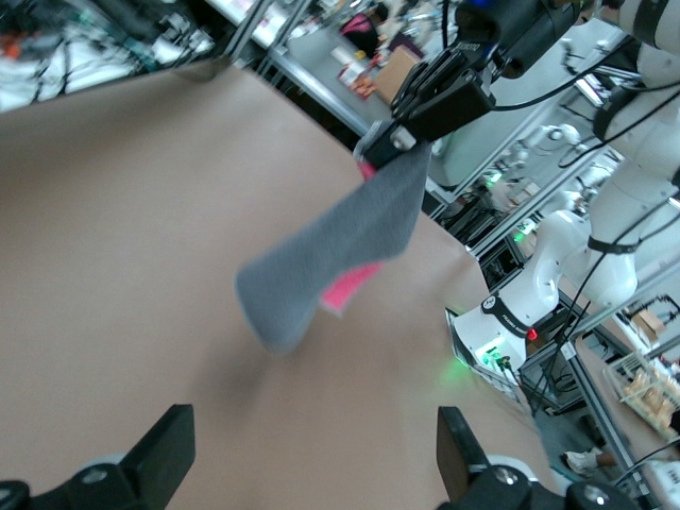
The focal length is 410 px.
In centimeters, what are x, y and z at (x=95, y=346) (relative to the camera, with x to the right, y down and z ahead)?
(-26.6, 9.4, 43.8)

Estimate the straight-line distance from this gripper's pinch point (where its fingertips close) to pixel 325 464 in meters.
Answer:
0.42

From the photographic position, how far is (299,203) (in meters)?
0.99

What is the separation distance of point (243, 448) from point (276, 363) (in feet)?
0.46

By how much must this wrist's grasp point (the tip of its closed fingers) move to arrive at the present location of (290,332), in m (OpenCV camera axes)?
(-0.040, 0.008, 0.233)

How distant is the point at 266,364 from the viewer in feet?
1.90

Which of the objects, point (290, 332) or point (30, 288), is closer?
point (290, 332)

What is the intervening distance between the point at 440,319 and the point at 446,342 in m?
0.08

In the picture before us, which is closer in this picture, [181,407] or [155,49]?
[181,407]

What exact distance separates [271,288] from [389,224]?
131 millimetres

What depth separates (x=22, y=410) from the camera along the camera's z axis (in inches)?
14.19

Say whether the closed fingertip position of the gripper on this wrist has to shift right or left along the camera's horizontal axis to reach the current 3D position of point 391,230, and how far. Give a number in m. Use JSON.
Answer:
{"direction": "right", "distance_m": 0.059}

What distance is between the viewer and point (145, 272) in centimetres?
54.8

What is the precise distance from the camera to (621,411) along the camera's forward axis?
1.65m

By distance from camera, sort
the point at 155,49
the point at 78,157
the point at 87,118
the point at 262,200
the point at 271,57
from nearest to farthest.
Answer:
the point at 78,157 < the point at 87,118 < the point at 262,200 < the point at 155,49 < the point at 271,57

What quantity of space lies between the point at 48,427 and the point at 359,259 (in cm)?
32.0

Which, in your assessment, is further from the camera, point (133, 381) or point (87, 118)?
point (87, 118)

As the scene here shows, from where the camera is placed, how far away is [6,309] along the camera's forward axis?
0.41m

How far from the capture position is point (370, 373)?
2.365 ft

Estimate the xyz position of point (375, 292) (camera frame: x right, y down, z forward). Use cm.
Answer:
(7.3, 7.5, 93.7)

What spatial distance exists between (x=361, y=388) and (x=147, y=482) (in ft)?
1.93

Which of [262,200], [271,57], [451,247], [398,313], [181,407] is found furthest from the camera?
[271,57]

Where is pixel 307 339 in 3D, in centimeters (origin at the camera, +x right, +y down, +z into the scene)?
(-5.8, 13.1, 67.5)

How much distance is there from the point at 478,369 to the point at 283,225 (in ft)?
1.94

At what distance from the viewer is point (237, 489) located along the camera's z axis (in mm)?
436

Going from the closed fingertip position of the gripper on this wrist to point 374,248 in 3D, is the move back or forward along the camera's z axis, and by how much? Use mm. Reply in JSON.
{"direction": "forward", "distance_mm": 247}

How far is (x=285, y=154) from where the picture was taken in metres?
1.14
